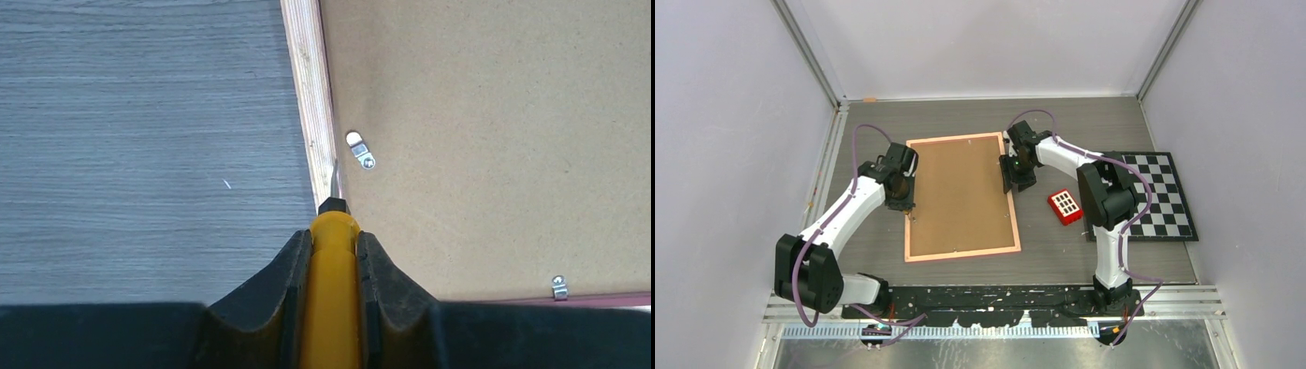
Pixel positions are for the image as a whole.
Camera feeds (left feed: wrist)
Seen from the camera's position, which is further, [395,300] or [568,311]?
[395,300]

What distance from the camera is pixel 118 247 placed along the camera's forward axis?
0.276 metres

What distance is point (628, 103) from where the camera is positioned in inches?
7.67

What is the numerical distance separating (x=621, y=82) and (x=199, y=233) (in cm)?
25.2

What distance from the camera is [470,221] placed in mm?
235

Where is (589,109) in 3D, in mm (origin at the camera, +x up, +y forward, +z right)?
(37, 198, 133)

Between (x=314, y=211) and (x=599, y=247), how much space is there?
0.174 m

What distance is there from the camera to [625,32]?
180 millimetres

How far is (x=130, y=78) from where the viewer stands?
0.218 metres

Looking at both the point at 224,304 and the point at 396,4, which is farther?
the point at 396,4

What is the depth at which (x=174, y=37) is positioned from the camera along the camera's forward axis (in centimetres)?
20.6

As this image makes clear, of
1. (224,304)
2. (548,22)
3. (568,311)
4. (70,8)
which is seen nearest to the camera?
(568,311)

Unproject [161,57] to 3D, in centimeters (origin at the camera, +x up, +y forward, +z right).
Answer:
(6.5, 21.1, -8.4)

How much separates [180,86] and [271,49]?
0.054 m

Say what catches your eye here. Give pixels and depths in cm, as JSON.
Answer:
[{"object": "small metal clip", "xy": [360, 150], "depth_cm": 21.9}, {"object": "yellow-handled screwdriver", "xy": [333, 312], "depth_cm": 9.4}]

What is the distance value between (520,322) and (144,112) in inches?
9.13

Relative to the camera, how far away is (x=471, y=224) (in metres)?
0.236

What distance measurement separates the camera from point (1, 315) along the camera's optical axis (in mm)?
34
